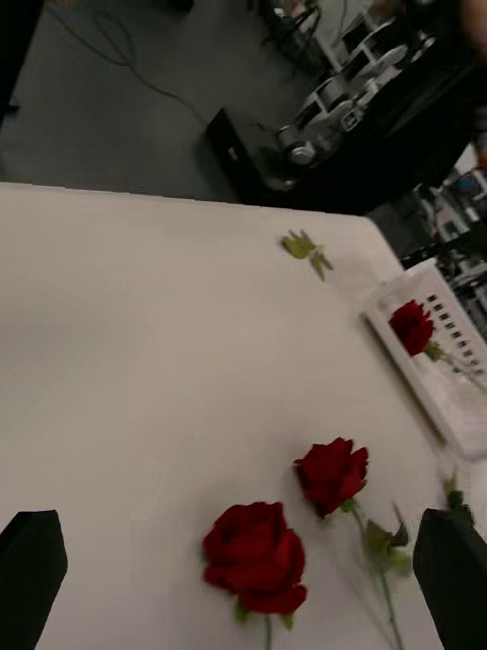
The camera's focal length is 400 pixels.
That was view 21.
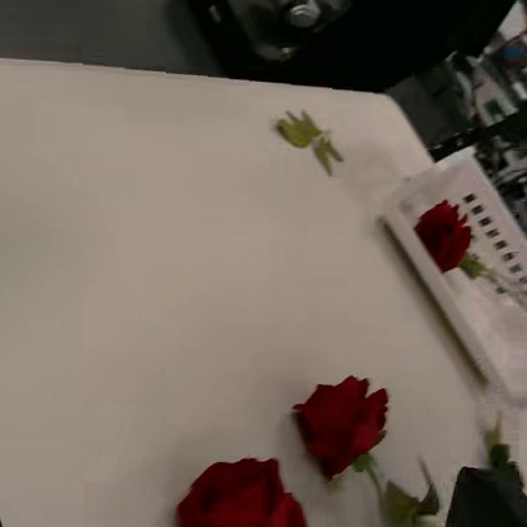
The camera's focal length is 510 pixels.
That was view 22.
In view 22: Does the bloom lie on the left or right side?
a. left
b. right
b.
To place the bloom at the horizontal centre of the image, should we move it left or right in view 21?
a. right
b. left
b.
